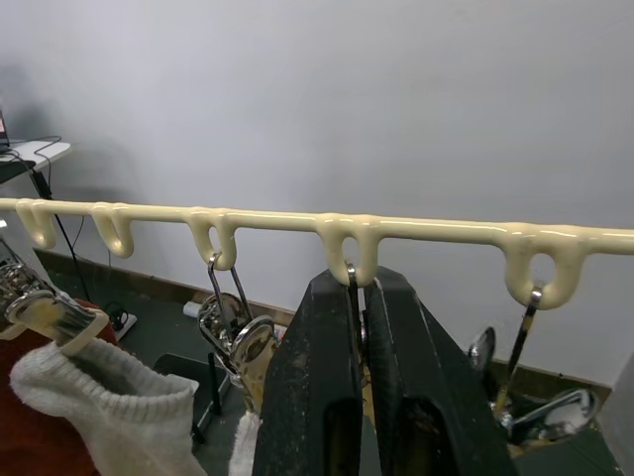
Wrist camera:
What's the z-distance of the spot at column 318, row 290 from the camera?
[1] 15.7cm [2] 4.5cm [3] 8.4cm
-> [3]
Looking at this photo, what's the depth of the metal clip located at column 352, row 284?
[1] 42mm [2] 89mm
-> [2]
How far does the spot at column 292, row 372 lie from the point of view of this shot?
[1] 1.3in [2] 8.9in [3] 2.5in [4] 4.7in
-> [3]
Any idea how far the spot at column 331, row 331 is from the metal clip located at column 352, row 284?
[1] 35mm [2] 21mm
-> [2]
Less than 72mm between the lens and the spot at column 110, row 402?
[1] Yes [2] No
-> [2]
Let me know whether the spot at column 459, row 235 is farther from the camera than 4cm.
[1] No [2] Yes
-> [2]
